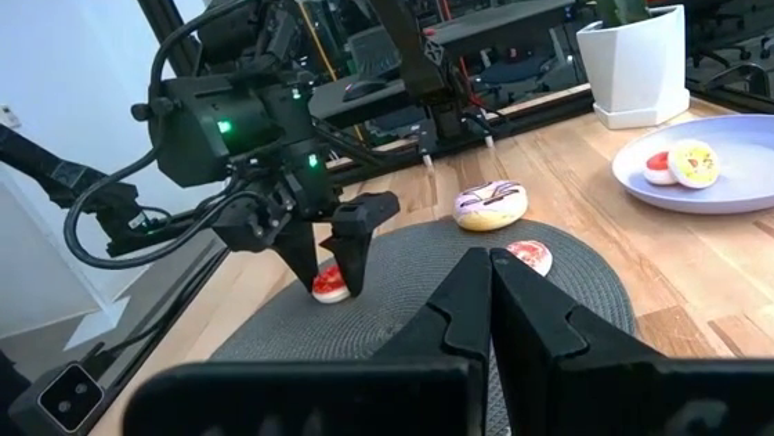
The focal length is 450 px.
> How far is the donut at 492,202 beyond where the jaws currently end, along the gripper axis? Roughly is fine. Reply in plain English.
The donut at 492,202 lies ahead of the gripper tips, along the gripper axis, by 34 cm.
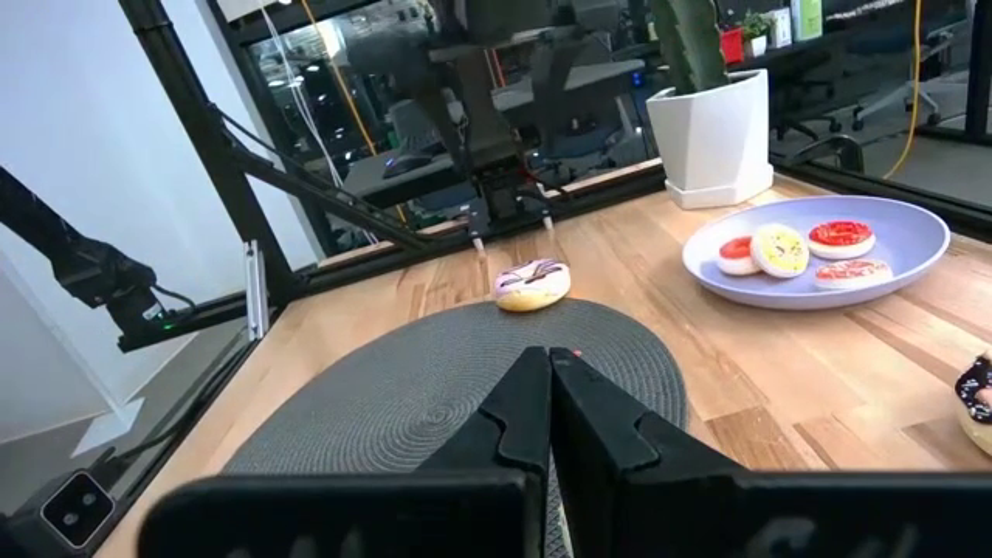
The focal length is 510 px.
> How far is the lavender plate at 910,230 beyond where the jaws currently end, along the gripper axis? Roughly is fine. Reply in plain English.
The lavender plate at 910,230 lies ahead of the gripper tips, along the gripper axis, by 31 cm.
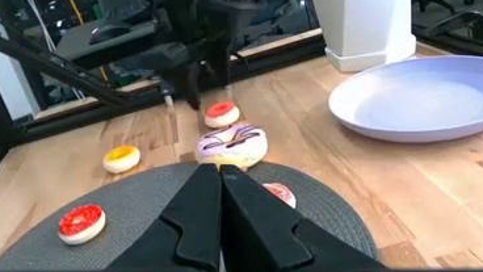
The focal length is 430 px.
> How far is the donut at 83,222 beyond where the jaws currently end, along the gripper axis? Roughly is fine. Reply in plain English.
The donut at 83,222 lies ahead of the gripper tips, along the gripper axis, by 27 cm.
